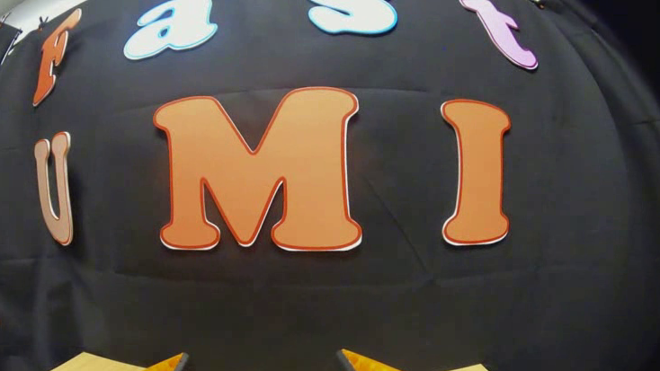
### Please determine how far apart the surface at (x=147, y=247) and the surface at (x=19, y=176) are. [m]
0.549 m

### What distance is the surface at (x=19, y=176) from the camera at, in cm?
49.7 cm

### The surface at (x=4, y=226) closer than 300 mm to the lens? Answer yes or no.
no

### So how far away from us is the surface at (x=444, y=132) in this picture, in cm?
48.9 cm

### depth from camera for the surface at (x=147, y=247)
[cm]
48.6 cm

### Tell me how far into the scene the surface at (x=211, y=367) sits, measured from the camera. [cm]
48.1 cm

